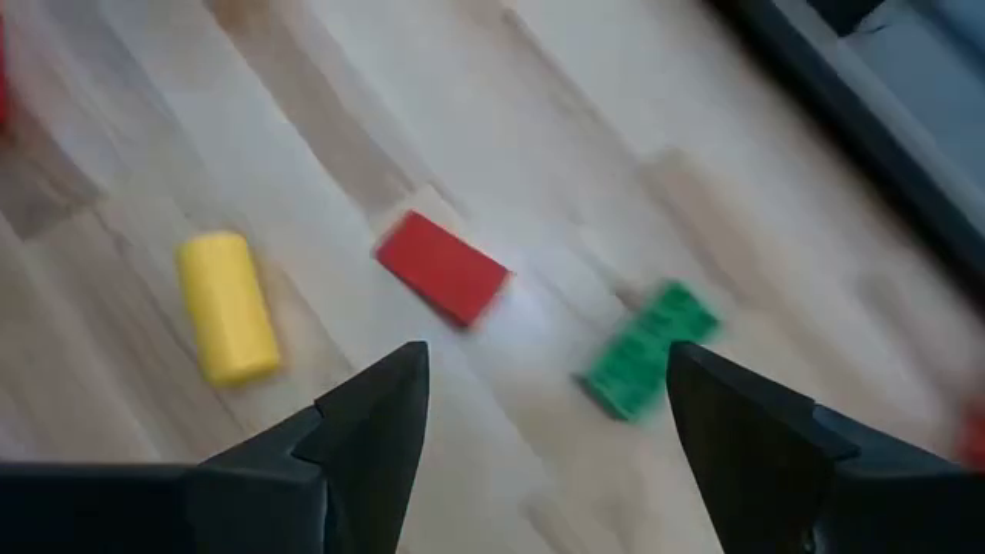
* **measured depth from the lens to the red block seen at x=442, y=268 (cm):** 23
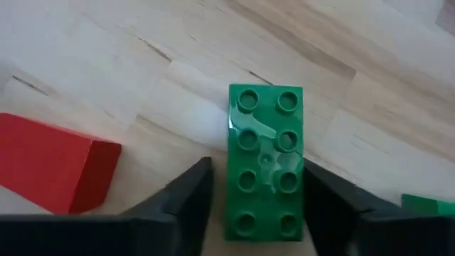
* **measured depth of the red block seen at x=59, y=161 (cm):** 8
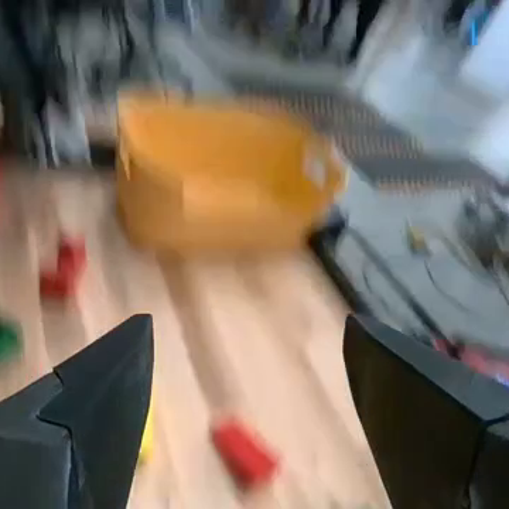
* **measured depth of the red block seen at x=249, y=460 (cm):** 36
